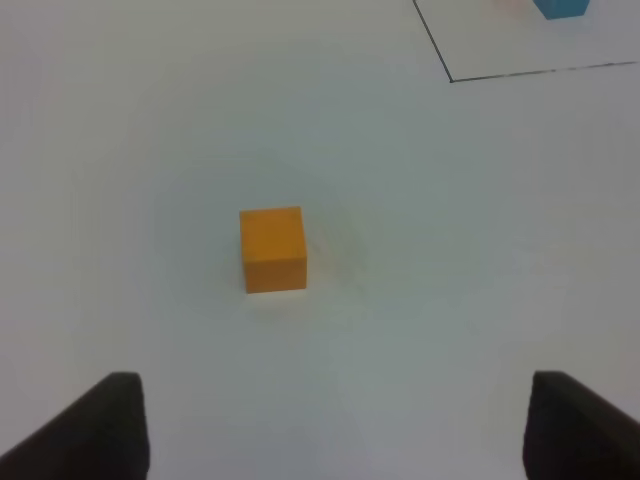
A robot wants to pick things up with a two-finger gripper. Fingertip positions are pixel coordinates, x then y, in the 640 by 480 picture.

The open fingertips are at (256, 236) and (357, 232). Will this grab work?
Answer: No

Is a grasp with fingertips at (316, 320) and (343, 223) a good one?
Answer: No

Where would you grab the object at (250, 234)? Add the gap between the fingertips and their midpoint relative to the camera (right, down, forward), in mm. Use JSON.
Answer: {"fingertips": [[229, 260], [318, 252]], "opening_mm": 67, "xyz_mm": [-33, 29, 367]}

